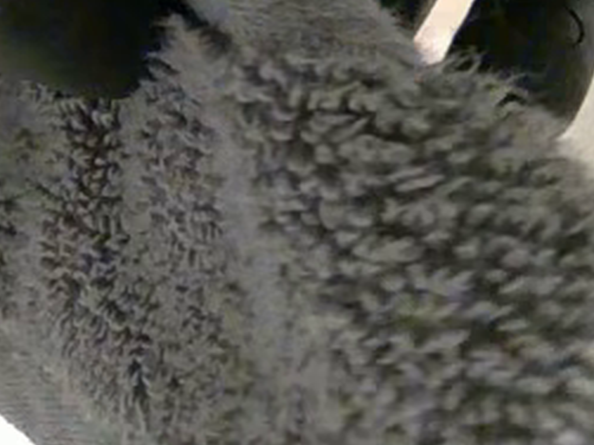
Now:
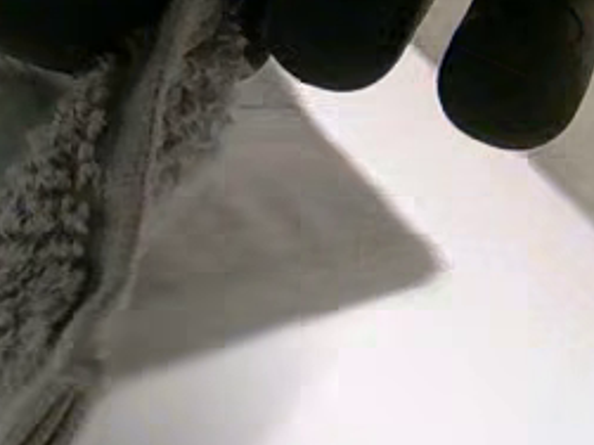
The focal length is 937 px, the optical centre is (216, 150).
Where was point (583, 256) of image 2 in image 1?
out of view
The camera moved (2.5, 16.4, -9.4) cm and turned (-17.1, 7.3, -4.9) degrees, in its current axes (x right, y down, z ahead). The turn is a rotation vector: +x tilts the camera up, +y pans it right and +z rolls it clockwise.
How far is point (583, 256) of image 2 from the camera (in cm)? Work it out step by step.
Same point in image 1: out of view, so can't triangulate
Depth ≈ 62.0 cm
